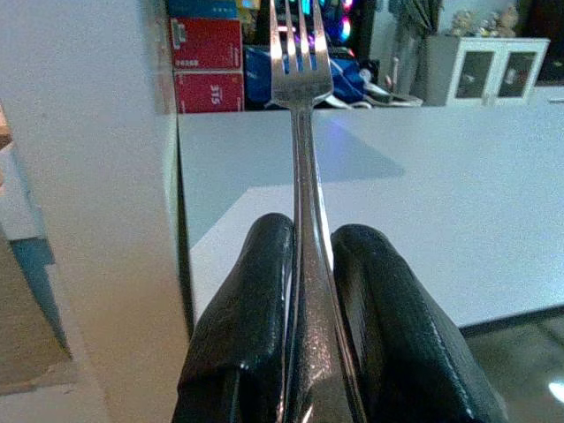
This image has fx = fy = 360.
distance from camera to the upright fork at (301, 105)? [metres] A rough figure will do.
0.13m, roughly.

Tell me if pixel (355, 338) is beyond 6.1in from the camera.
no

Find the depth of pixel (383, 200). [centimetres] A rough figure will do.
44cm or so.

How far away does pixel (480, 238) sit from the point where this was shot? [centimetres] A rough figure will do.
Close to 37cm.

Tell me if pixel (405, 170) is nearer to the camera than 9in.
no

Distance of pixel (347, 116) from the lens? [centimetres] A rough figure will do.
The camera is 86cm from pixel (347, 116).

